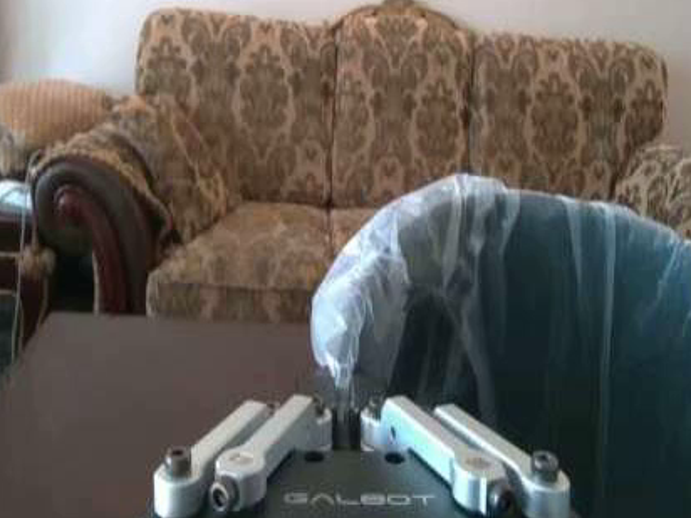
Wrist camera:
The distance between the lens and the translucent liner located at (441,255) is 0.3m.
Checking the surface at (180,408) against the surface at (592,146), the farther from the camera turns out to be the surface at (592,146).
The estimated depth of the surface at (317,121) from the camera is 2.0m.
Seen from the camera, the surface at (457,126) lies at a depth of 2.1m.
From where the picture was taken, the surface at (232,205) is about 1.9m away.
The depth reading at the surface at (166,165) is 1.6m.
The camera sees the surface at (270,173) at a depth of 2.0m.
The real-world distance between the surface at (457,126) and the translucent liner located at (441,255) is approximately 1.8m.
